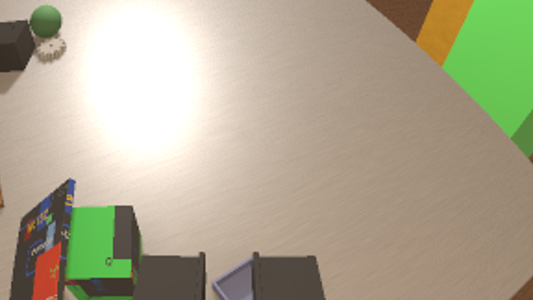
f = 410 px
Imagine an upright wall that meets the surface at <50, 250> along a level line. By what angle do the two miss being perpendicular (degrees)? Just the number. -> 42
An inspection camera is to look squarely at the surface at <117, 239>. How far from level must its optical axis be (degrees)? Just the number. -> 90
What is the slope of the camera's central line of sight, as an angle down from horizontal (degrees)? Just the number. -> 51
